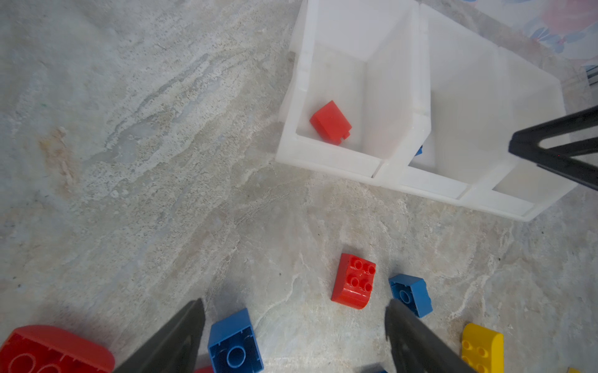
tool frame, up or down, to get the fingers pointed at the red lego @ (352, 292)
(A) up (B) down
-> B
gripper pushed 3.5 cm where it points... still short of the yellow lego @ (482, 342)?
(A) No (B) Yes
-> B
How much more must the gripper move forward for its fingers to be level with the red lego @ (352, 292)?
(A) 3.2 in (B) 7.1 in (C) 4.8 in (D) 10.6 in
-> A
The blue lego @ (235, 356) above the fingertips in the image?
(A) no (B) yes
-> A
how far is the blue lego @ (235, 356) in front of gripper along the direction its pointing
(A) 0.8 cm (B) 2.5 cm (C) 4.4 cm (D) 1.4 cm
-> B
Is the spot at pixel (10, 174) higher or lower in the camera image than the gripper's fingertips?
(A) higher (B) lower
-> A
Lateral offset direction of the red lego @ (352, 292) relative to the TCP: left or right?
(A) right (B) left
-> A
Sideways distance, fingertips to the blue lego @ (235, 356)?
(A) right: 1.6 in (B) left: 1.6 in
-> B
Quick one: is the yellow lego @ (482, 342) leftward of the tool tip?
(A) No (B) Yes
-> A
